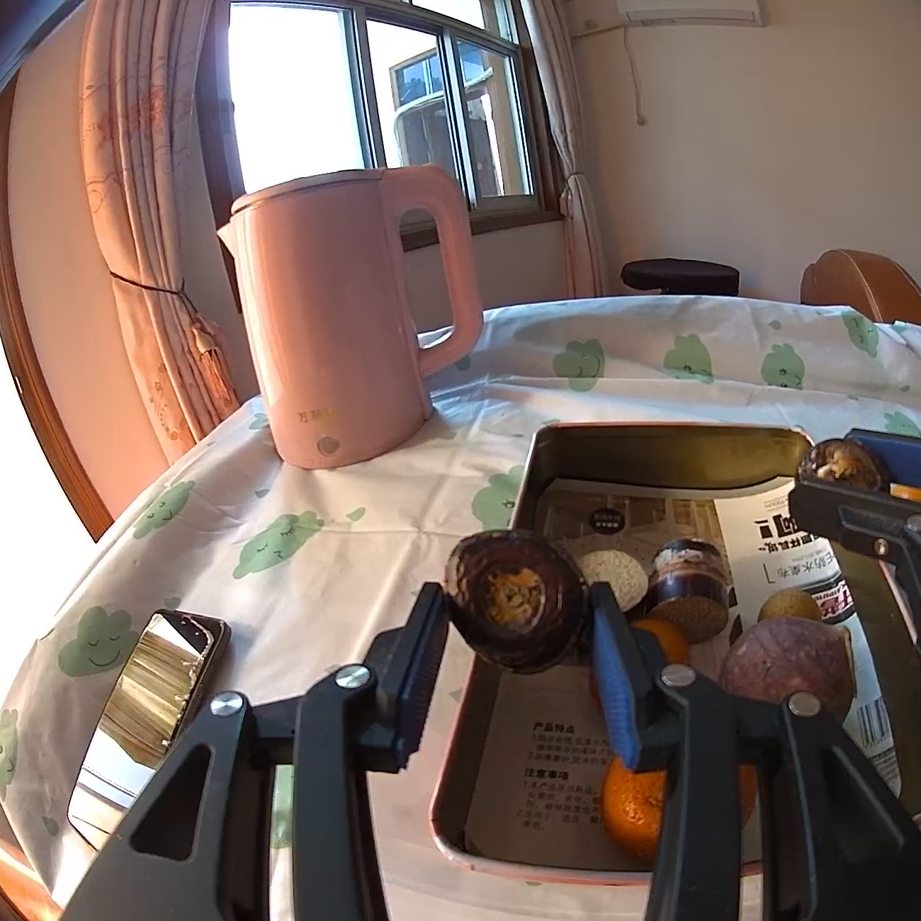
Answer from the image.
For the sentence 'the pink kettle is ___ than the dark wrinkled passion fruit at [518, 593]', which word would give a correct statement, smaller or bigger?

Bigger.

If the picture were flipped upside down, would the pink kettle be below the dark wrinkled passion fruit at [518, 593]?

Yes.

If the dark wrinkled passion fruit at [518, 593] and the pink kettle were packed into a tray keeping their left-to-right order from the photo, which end would the dark wrinkled passion fruit at [518, 593] go in, left or right?

Right.

Taking the top-left corner as the origin, which would have the maximum y pixel coordinate, the pink kettle or the dark wrinkled passion fruit at [518, 593]?

The dark wrinkled passion fruit.

If I'm setting the pink kettle down, will it need more room than the dark wrinkled passion fruit at [518, 593]?

Yes.

Between the dark wrinkled passion fruit at [518, 593] and the pink kettle, which would max() with key set to pixel x return, the pink kettle or the dark wrinkled passion fruit at [518, 593]?

The dark wrinkled passion fruit.

